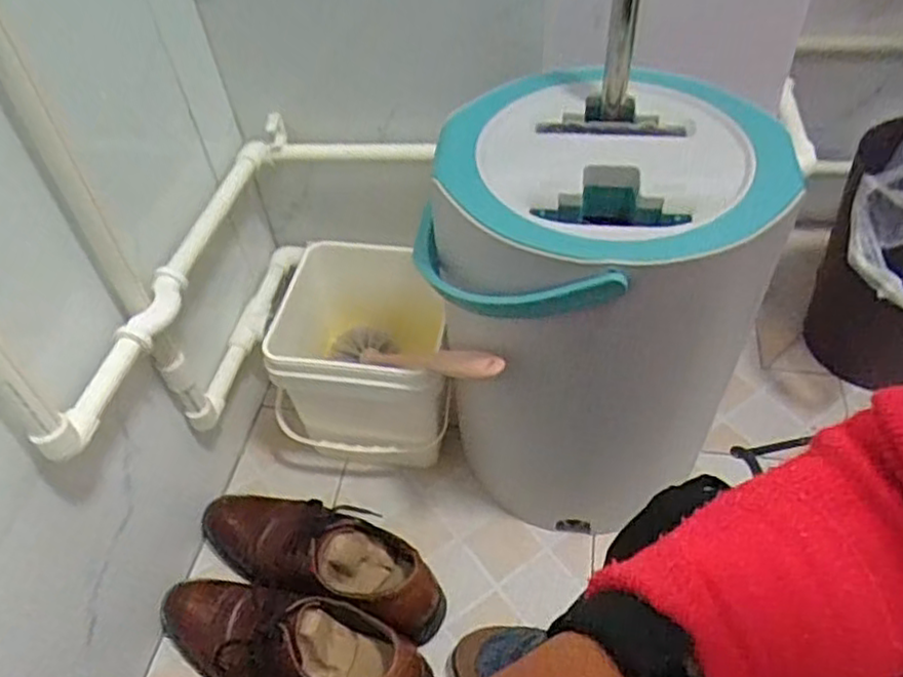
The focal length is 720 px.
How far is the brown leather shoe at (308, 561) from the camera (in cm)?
74.8
